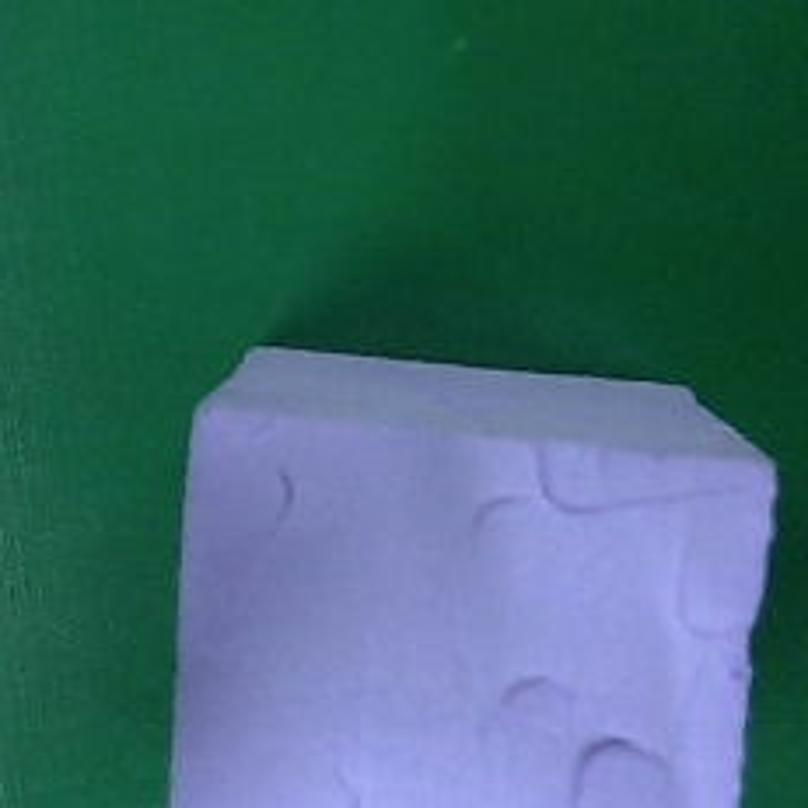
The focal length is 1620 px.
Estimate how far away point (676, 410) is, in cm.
19.8
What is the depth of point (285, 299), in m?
0.22
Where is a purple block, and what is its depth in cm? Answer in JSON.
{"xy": [470, 589], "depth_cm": 17.2}
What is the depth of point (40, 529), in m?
0.22
